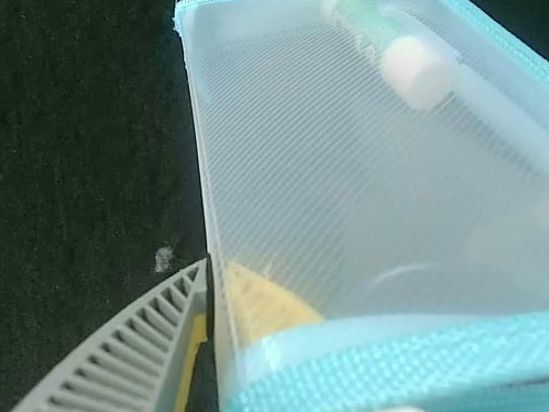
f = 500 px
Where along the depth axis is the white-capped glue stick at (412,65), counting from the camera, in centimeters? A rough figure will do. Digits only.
22

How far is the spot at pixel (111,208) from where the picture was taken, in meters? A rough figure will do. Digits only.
0.26

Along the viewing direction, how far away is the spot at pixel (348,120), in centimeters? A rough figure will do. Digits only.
22

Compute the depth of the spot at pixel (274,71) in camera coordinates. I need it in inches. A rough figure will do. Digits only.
9

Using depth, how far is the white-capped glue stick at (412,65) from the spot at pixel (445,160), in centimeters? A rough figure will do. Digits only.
5

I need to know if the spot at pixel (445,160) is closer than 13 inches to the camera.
Yes

